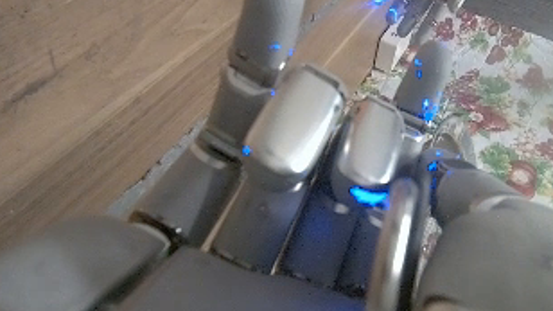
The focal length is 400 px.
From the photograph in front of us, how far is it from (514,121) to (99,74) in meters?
0.795

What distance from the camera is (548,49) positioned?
3.064 feet

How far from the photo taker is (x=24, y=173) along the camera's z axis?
27.1 cm

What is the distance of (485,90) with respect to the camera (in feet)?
2.843

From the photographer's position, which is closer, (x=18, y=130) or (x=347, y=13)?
(x=18, y=130)

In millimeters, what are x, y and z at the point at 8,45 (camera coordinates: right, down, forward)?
(-132, -50, 237)

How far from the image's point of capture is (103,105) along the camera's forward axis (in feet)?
0.990

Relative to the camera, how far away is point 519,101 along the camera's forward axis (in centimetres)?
83.0

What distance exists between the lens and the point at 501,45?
0.963m

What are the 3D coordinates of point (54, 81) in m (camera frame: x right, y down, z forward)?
(-0.125, -0.039, 0.267)

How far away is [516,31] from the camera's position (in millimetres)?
974

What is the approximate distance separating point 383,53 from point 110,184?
2.422 feet

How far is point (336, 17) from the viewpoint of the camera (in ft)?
2.056

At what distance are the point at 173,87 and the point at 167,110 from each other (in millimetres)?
19

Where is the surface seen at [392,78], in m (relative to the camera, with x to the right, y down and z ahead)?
(0.276, -0.168, 0.920)

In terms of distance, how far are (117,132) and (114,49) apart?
2.24 inches

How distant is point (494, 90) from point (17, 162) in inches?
35.33

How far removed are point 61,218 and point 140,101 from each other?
9.2 cm

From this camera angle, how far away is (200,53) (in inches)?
14.56
